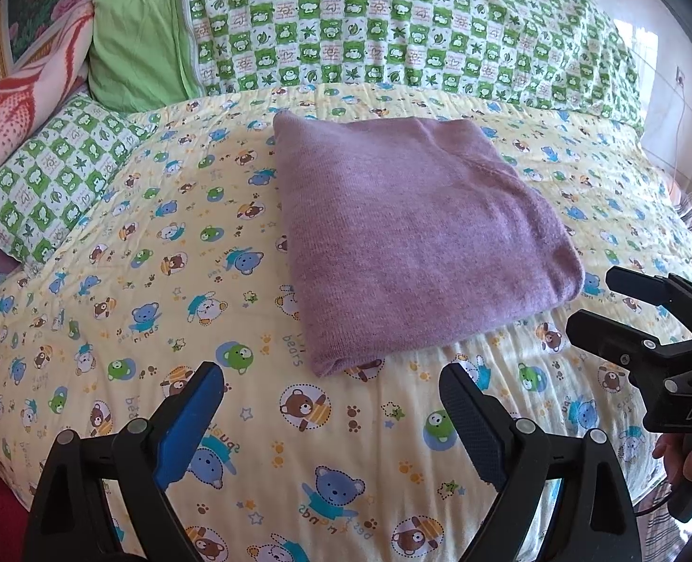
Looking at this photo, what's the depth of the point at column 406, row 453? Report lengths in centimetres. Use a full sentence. The estimated depth of the point at column 406, row 453 from the camera is 14.6 cm.
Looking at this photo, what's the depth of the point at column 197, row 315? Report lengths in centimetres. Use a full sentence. The estimated depth of the point at column 197, row 315 from the camera is 21.0 cm.
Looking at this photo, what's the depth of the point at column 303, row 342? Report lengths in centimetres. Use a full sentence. The estimated depth of the point at column 303, row 342 from the camera is 19.9 cm.
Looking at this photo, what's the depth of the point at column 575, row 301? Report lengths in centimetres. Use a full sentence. The estimated depth of the point at column 575, row 301 from the camera is 21.5 cm.
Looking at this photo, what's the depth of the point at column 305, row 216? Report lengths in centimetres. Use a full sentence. The estimated depth of the point at column 305, row 216 from the camera is 19.6 cm.
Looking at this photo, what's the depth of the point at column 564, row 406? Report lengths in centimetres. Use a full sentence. The estimated depth of the point at column 564, row 406 from the camera is 15.7 cm.
